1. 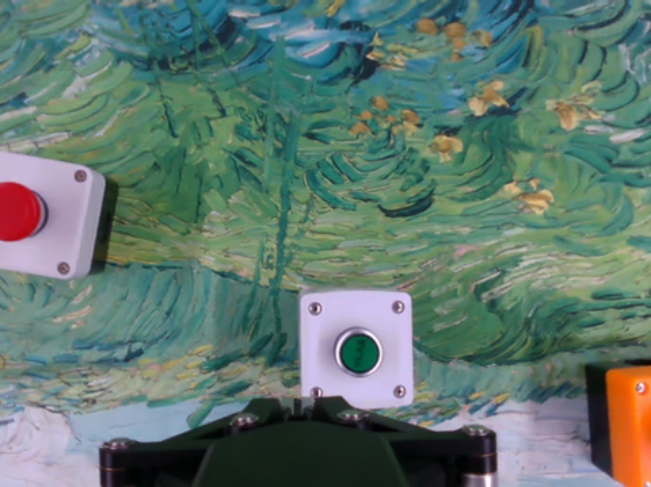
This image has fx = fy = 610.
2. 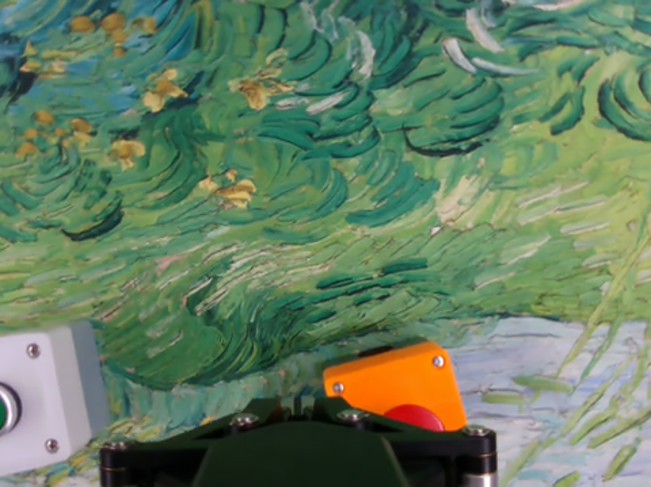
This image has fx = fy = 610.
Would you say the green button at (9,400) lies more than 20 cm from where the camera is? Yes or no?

Yes

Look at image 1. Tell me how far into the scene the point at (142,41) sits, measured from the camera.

44.8 cm

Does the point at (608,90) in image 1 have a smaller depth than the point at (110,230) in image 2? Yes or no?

No

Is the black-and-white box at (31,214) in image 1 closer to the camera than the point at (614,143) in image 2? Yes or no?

Yes

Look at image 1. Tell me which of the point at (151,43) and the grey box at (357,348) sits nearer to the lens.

The grey box at (357,348)

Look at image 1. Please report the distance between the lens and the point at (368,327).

38.4 cm

